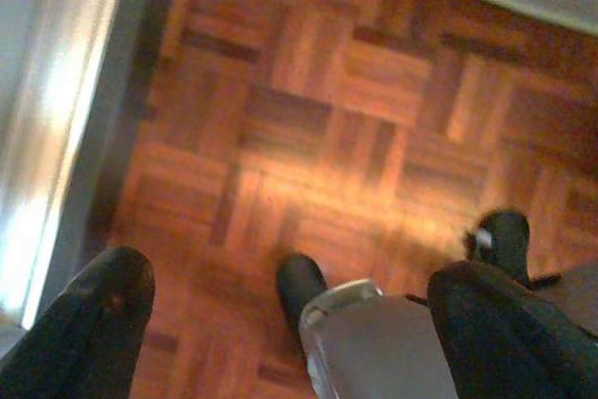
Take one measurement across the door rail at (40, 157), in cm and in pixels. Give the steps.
Real size ≈ 8.0 cm
Edges: (4, 148), (72, 166)
Apparent size = √((72 − 4)² + (166 − 148)²) = 70 px
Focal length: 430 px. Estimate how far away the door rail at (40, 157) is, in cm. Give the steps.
Depth = focal length × real size / apparent size = 430 × 8.0 / 70 = 49.1 cm
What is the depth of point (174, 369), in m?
0.639
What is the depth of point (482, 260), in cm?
59.2
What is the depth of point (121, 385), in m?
0.083
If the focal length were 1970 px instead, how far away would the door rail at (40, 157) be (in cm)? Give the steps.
Depth = focal length × real size / apparent size = 1970 × 8.0 / 70 = 225.1 cm
